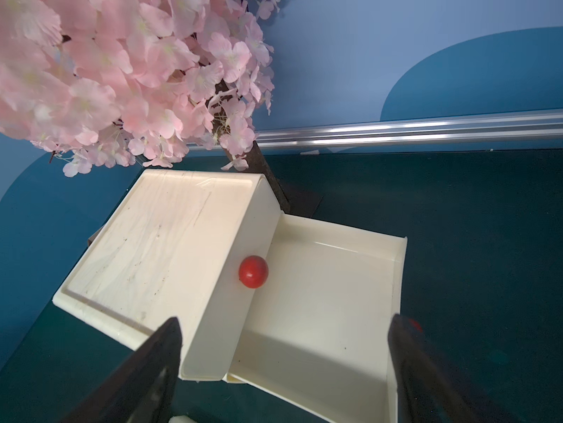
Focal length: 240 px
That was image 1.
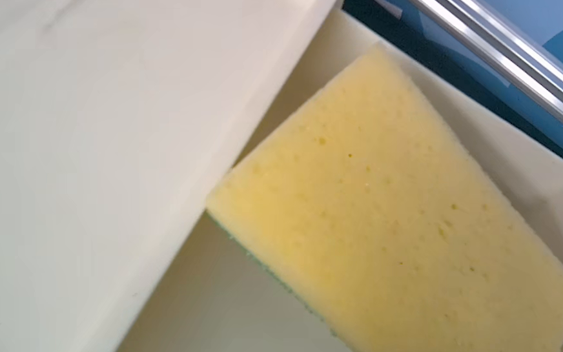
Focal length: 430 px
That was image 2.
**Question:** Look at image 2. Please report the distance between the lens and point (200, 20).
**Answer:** approximately 161 millimeters

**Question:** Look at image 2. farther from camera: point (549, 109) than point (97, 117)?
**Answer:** yep

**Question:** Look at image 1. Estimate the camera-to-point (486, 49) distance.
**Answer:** approximately 349 millimeters

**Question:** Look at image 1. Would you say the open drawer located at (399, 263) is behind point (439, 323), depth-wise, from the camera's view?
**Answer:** nope

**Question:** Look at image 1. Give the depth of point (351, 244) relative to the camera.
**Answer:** approximately 343 millimeters

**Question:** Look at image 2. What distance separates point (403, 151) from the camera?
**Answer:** approximately 152 millimeters

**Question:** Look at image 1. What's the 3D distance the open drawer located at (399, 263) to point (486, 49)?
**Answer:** approximately 336 millimeters

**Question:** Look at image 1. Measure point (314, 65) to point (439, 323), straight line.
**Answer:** approximately 445 millimeters

